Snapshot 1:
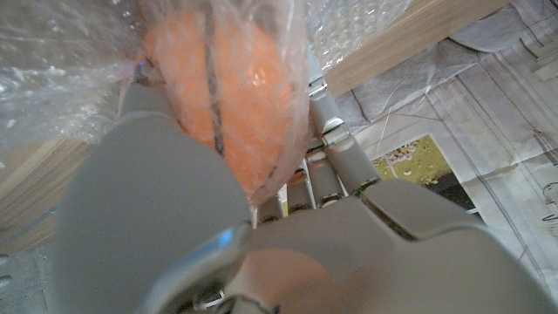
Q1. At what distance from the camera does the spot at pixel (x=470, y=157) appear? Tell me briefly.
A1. Maybe 33.0 centimetres.

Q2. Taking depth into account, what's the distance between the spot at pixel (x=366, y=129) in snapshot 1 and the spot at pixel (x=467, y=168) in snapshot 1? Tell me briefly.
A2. Estimated: 17.3 centimetres.

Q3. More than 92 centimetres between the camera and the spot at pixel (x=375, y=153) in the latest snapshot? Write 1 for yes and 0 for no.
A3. 0

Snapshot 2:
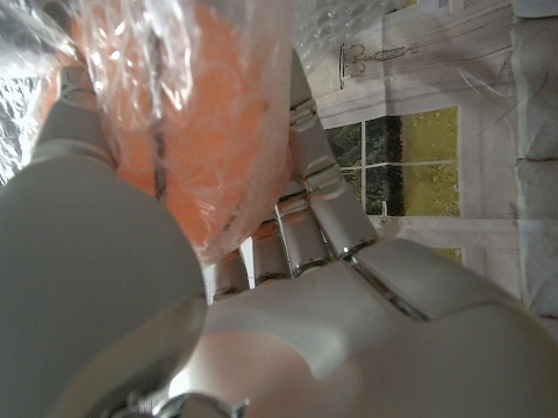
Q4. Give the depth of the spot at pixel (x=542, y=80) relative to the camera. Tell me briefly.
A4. Approximately 41.0 centimetres.

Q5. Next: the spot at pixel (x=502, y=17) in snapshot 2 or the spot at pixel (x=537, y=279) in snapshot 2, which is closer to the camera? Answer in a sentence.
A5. The spot at pixel (x=537, y=279) in snapshot 2 is nearer.

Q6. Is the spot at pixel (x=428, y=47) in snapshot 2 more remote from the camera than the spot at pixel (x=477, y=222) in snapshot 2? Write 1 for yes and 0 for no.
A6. 1

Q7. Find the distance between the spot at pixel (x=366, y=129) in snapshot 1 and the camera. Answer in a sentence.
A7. The depth is 40.9 centimetres.

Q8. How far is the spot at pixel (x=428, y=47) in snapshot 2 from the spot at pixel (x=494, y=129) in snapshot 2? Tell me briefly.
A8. Straight line: 16.2 centimetres.

